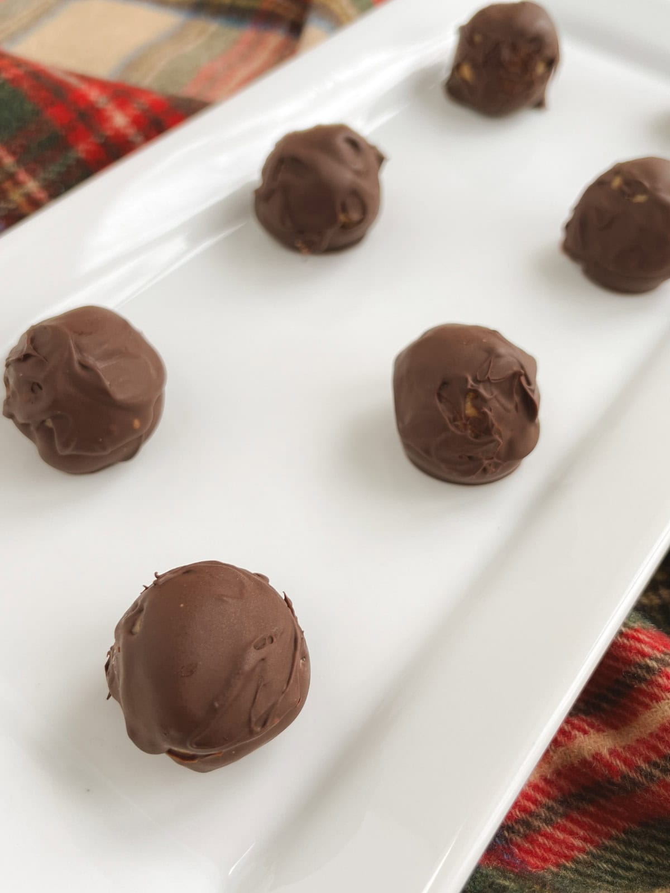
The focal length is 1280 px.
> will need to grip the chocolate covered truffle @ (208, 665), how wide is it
3.1 centimetres
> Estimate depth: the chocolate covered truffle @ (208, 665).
19.2 centimetres
